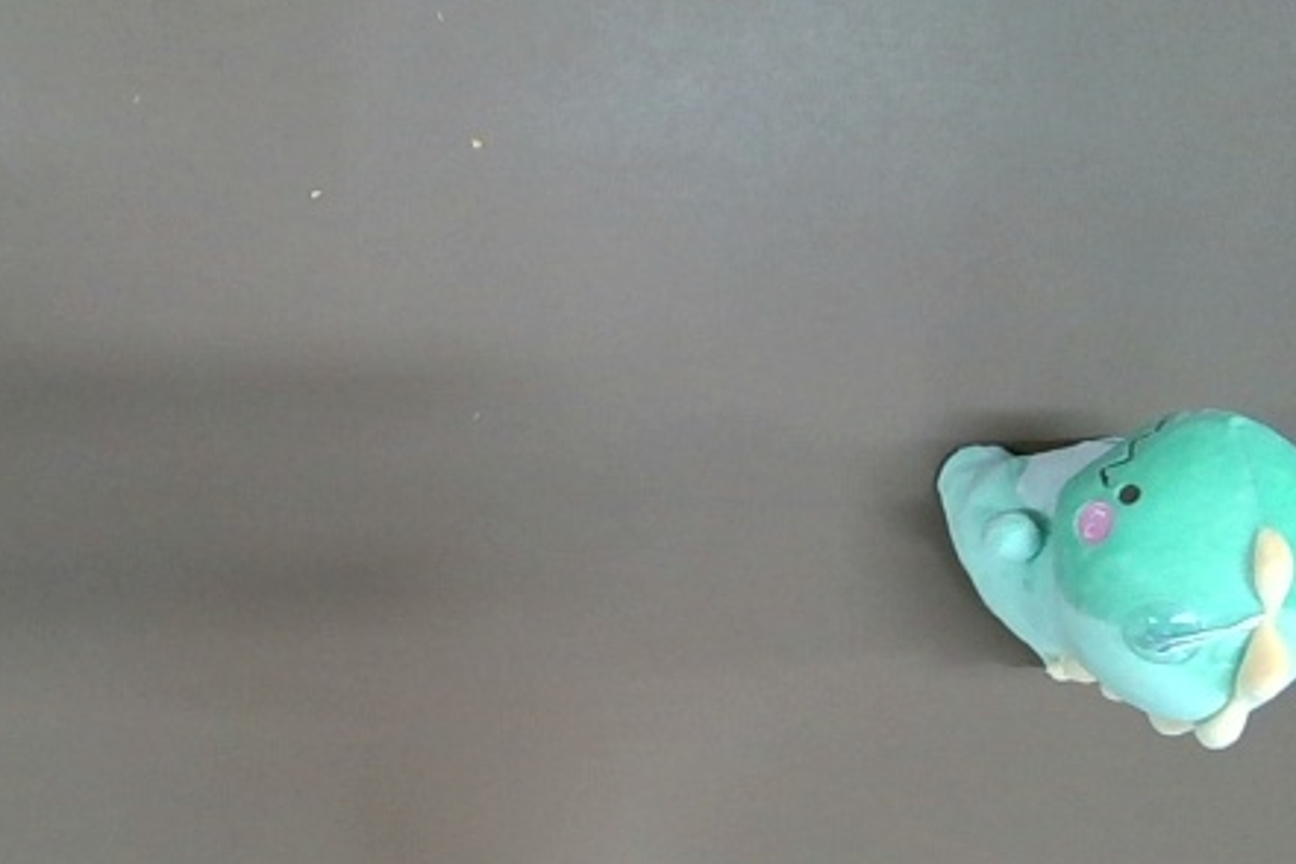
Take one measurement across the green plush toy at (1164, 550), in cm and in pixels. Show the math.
Actual span ≈ 13.3 cm
Endpoints: (1064, 450), (1292, 678)
Span in pixels = √((1292 − 1064)² + (678 − 450)²) = 322 px
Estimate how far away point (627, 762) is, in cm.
64.4
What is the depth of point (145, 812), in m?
0.667
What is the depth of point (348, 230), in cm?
57.0
